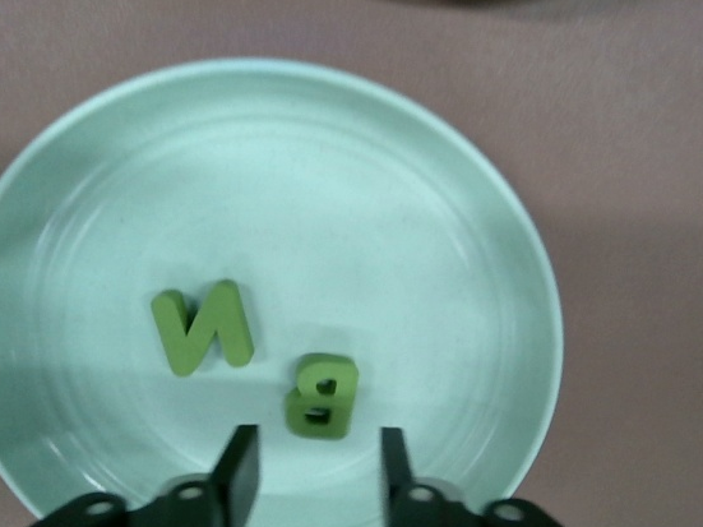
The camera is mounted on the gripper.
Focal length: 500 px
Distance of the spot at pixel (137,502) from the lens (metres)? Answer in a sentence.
The distance between the lens and the spot at pixel (137,502) is 0.189 m.
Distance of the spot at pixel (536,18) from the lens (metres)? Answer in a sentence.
The distance between the lens and the spot at pixel (536,18) is 0.158 m.
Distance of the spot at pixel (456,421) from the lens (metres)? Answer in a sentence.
The distance between the lens and the spot at pixel (456,421) is 0.186 m.
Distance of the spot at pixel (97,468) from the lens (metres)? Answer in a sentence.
The distance between the lens and the spot at pixel (97,468) is 0.184 m.
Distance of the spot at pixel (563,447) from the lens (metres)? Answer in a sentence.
The distance between the lens and the spot at pixel (563,447) is 0.200 m.
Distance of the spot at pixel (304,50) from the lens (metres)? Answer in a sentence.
The distance between the lens and the spot at pixel (304,50) is 0.159 m.
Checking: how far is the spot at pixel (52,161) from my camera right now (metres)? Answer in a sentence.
The camera is separated from the spot at pixel (52,161) by 0.144 m.
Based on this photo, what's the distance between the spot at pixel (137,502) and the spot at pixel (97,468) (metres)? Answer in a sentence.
Going straight from the spot at pixel (137,502) to the spot at pixel (97,468) covers 0.021 m.
